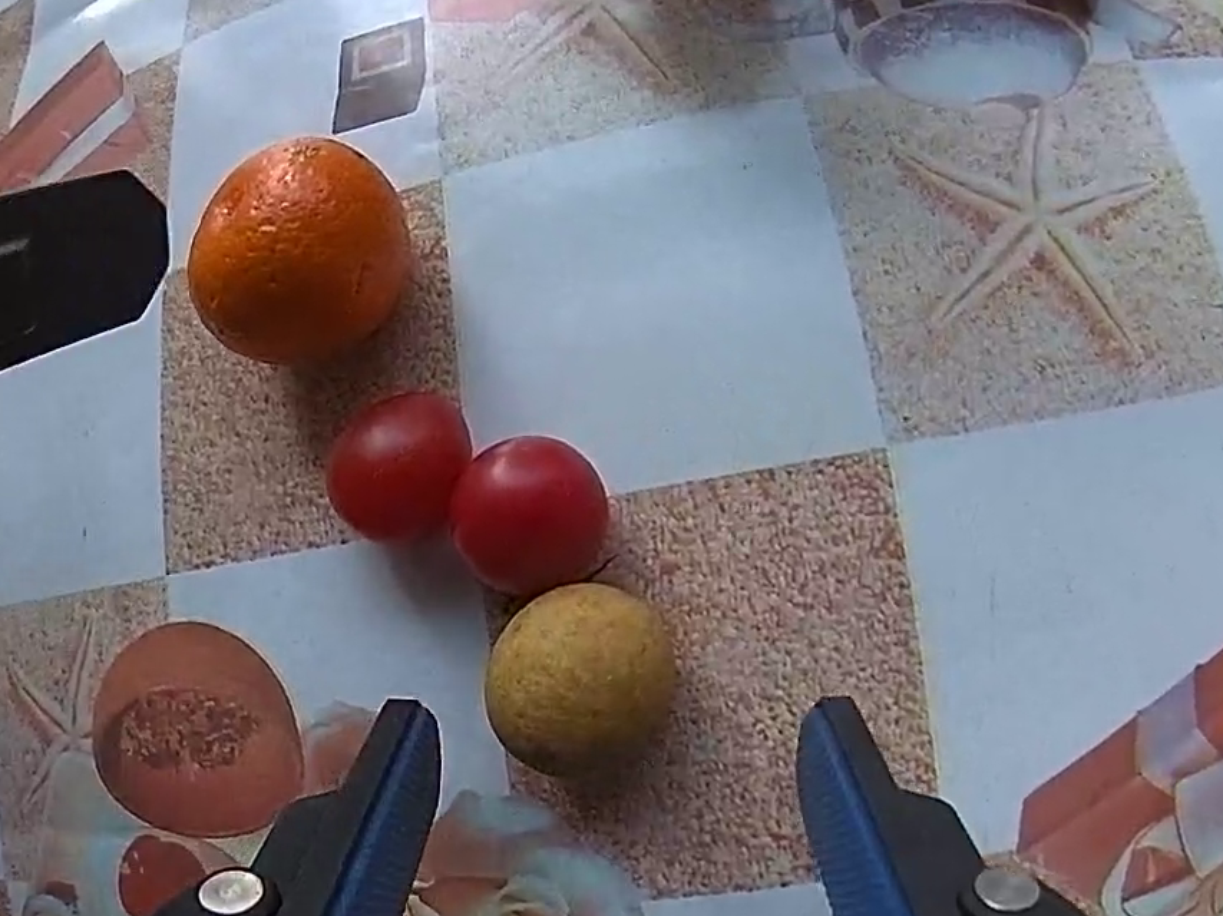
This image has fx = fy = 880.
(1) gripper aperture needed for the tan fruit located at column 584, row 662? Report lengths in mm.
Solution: Approximately 24 mm.
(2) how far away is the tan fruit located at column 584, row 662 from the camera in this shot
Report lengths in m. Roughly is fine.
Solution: Approximately 0.11 m.
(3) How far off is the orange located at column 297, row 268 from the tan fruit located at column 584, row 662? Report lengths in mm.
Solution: Approximately 70 mm.
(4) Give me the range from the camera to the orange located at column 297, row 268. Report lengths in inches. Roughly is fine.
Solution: Approximately 5 in.
